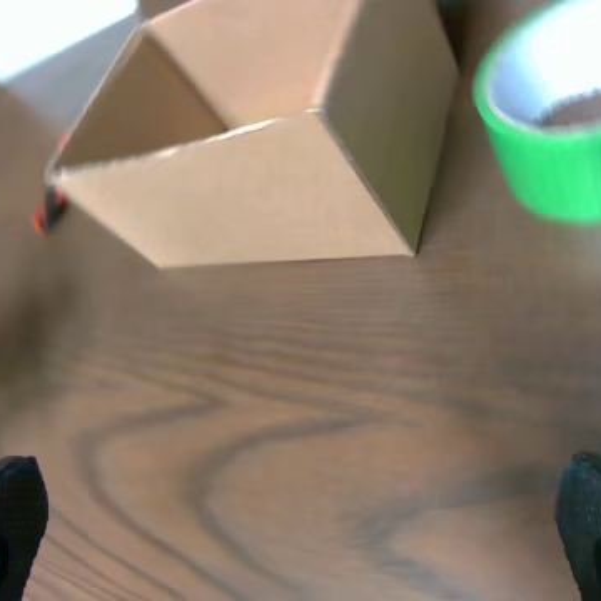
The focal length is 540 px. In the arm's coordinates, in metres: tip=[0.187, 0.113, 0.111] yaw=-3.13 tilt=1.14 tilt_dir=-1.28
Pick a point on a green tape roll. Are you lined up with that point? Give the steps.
Green tape roll: pixel (600, 172)
Where the gripper would land if it went straight down: (490, 590)
Error right in the image ≈ 0.078 m
Error up in the image ≈ 0.130 m
Image right, in the arm's axes = (cos(yaw), sin(yaw)) = (cos(-3.13), sin(-3.13)) = (-1.000, -0.012)
Image up, in the arm's axes = (-sin(yaw), cos(yaw)) = (0.012, -1.000)
Move = error right × image right + error up × image up = 0.078 × (-1.000, -0.012) + 0.130 × (0.012, -1.000) = (-0.076, -0.131) m
Target = tip + move = (0.187, 0.113) + (-0.076, -0.131) = (0.111, -0.018) m
Length of the move = √((-0.076)² + (-0.131)²) = 0.151 m
Lined up (within 0.02 m)? 0.151 ≥ 0.02, so no
